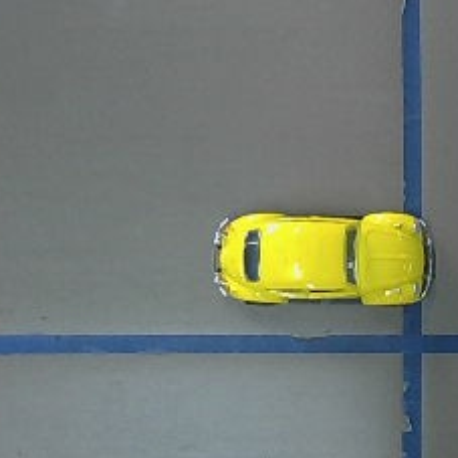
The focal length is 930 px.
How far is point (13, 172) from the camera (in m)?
0.50
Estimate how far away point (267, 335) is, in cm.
49.6
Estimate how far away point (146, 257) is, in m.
0.50
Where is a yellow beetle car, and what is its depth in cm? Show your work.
Pixel: (376, 261)
Edge pixels: (214, 259), (432, 259)
Size in the image = 432 − 214 = 218 px
Actual size ≈ 11.2 cm
Distance from the camera = focal length × actual size ÷ size in the image = 930 × 11.2 ÷ 218 = 47.8 cm
